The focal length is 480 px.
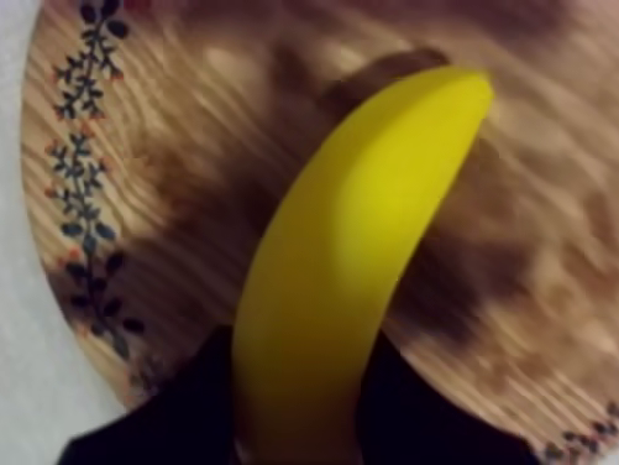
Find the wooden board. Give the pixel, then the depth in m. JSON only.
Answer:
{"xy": [591, 260], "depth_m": 0.154}

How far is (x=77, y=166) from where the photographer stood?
0.441 ft

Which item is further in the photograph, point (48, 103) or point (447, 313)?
point (447, 313)

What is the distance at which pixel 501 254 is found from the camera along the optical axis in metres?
0.154

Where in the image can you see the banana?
(368, 223)

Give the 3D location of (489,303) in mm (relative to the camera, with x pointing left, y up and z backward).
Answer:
(-63, -25, -158)

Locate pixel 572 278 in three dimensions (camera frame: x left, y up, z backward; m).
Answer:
(-0.096, -0.017, -0.156)

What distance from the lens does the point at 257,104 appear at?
13.8 cm

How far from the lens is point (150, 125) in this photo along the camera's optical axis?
0.442ft

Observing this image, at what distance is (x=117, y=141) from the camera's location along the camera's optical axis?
0.134 meters

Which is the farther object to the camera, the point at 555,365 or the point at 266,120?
the point at 555,365

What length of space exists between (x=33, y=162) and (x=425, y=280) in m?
0.133

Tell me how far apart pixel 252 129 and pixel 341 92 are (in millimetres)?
29

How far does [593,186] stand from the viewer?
0.147m

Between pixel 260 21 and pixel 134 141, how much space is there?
5.2 cm

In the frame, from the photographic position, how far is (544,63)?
13.6cm

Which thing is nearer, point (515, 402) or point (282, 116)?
point (282, 116)

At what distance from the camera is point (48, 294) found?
153 mm

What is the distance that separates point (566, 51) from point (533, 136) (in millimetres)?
32
